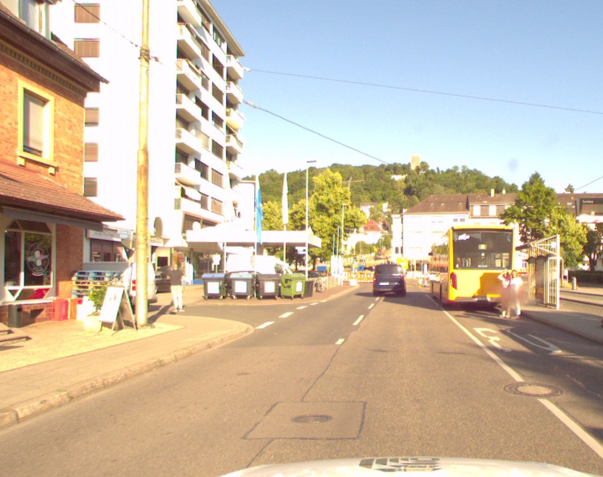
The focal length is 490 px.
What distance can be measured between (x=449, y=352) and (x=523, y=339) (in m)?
2.65

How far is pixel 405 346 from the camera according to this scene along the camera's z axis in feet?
33.1

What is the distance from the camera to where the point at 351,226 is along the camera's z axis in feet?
203

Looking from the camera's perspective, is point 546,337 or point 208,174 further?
point 208,174

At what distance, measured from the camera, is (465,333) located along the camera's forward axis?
11.7 m

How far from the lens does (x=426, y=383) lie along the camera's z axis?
21.4ft

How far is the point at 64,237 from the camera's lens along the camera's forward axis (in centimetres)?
1676

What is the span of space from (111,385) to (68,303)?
9465 mm

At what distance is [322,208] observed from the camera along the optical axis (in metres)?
63.6

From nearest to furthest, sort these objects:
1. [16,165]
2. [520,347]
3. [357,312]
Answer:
[520,347]
[16,165]
[357,312]

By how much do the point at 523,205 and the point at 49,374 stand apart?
55348 mm

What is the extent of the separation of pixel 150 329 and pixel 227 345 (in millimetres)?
3080

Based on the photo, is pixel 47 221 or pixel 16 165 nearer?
pixel 47 221

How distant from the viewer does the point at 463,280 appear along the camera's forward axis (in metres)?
17.5

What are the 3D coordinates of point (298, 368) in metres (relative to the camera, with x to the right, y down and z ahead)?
(0.02, 2.10, 8.12)

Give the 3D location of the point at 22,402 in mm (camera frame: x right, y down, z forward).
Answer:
(-3123, 1890, 6300)

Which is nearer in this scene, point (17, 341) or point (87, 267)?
point (17, 341)

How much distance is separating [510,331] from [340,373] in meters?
6.43

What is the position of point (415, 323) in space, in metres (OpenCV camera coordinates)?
(3.50, 2.53, 14.38)

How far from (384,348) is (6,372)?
6216mm

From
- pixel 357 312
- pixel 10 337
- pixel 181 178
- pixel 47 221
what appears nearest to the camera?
pixel 10 337

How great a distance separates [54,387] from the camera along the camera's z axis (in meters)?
7.08

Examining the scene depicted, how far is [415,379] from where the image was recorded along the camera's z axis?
6853 mm
